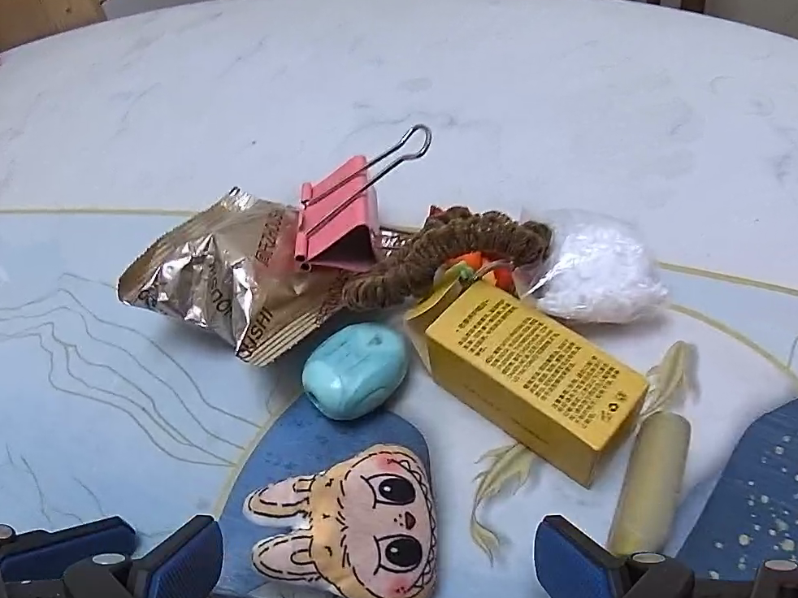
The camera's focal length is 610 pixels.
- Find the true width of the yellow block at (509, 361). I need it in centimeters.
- Roughly 4.0 cm
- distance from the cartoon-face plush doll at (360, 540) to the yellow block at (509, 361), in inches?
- Roughly 2.8 in
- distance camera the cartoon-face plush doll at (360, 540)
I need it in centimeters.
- Roughly 16.5 cm
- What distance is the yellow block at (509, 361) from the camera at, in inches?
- Roughly 7.3 in
